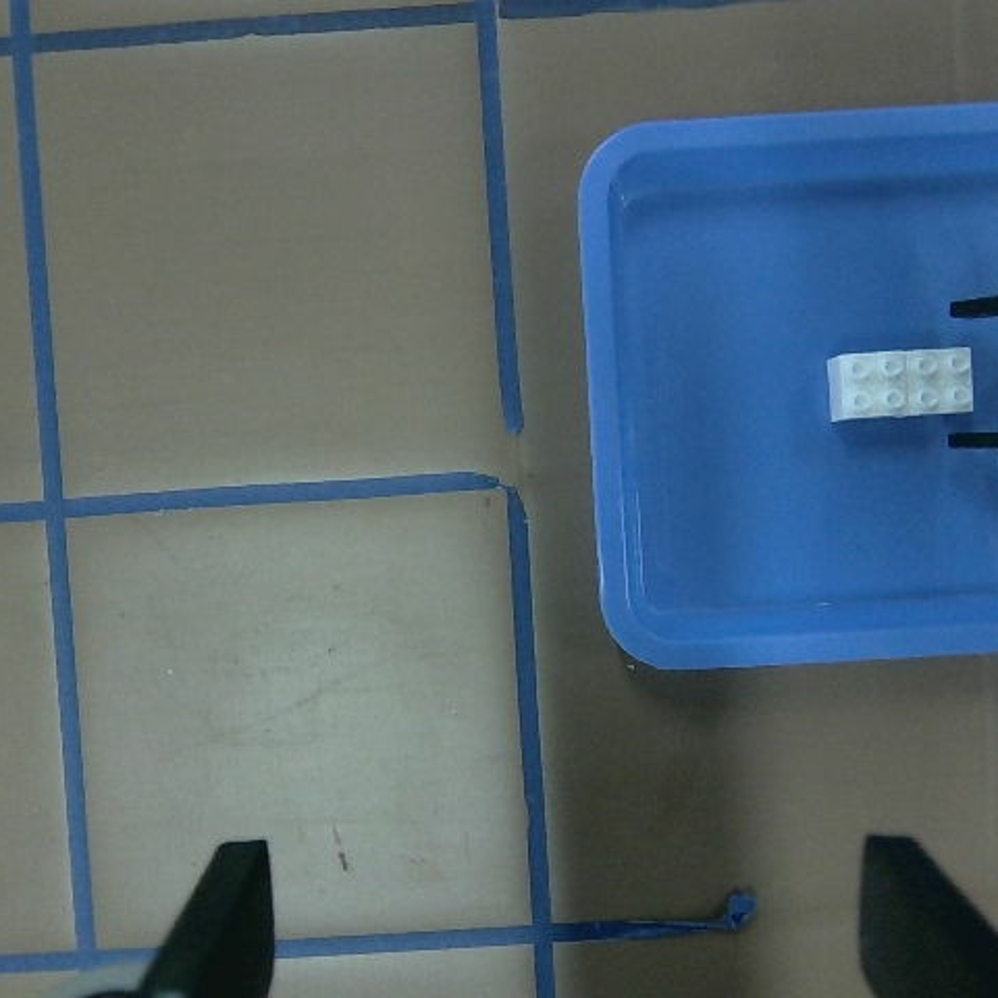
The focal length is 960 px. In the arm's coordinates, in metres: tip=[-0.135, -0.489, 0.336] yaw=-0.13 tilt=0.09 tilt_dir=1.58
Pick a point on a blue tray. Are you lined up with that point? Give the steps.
Blue tray: at (755, 248)
Spot straight below the gripper: (528, 597)
Error right in the image: about 0.118 m
Error up in the image: about 0.180 m
Image right, in the arm's axes = (cos(yaw), sin(yaw)) = (cos(-0.13), sin(-0.13)) = (0.992, -0.130)
Image up, in the arm's axes = (-sin(yaw), cos(yaw)) = (0.130, 0.992)
Move = error right * image right + error up * image up = 0.118 * (0.992, -0.130) + 0.180 * (0.130, 0.992) = (0.140, 0.163) m
Target = tip + move = (-0.135, -0.489) + (0.140, 0.163) = (0.005, -0.326) m
Length of the move = sqrt(0.140^2 + 0.163^2) = 0.215 m
Lined up (within 0.02 m)? 0.215 >= 0.02, so no
